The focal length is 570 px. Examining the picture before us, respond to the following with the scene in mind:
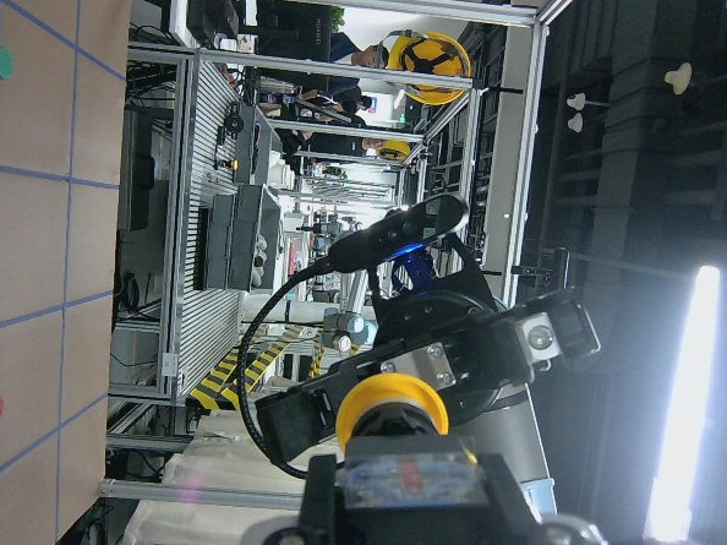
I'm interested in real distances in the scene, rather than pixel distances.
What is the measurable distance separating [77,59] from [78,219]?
29.6cm

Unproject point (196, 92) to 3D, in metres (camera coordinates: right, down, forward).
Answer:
(-0.550, -0.592, 1.879)

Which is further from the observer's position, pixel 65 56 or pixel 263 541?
pixel 65 56

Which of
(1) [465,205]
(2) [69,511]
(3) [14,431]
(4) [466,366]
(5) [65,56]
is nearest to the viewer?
(4) [466,366]

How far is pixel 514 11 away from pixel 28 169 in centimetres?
105.8

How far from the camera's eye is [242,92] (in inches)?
105.59

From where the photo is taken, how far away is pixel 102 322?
4.132ft

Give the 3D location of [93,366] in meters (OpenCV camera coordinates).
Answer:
(-0.589, 0.206, 1.234)

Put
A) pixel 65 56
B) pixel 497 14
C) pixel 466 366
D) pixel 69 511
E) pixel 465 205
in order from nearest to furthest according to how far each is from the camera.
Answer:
pixel 466 366, pixel 465 205, pixel 65 56, pixel 69 511, pixel 497 14

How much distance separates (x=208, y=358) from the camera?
7.701 ft

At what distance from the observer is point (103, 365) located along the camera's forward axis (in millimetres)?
1279

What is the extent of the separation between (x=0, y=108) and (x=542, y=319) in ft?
2.92

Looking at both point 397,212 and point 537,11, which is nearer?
point 397,212

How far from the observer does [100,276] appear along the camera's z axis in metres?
1.23

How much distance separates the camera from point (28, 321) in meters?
0.95

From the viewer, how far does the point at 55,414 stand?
107.3 cm

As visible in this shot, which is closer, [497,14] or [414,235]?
[414,235]

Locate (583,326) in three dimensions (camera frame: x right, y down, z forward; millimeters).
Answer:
(91, 22, 234)

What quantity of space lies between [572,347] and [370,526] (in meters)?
0.14

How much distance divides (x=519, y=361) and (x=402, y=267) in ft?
0.45

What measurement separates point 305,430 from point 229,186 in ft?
7.39

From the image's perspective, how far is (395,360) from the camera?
0.25m

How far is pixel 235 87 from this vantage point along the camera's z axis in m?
2.52
